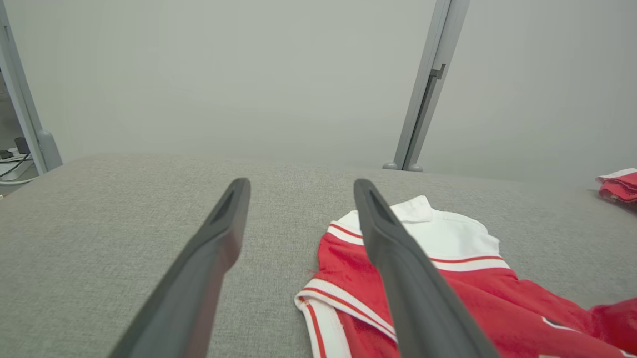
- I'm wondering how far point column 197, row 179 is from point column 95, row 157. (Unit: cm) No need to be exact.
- 21 centimeters
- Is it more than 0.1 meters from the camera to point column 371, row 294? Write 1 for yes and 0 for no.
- 1
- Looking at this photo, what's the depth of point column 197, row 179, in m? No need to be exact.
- 0.35 meters
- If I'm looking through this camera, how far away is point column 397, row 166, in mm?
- 749 millimeters
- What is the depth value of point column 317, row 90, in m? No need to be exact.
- 0.64 meters
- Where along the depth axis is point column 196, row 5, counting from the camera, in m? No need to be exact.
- 0.55 meters
